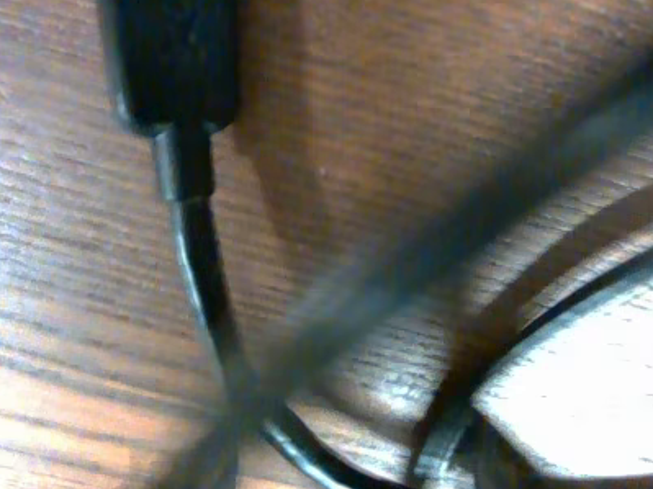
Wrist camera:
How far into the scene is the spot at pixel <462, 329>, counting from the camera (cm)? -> Roughly 8.7 cm.
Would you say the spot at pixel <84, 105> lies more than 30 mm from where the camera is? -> Yes
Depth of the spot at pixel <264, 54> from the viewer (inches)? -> 2.8 in, roughly.
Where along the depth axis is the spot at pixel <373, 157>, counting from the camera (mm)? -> 76 mm.
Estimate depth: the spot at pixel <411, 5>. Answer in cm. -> Around 6.8 cm.
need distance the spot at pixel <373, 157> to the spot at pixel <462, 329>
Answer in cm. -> It's about 3.2 cm.
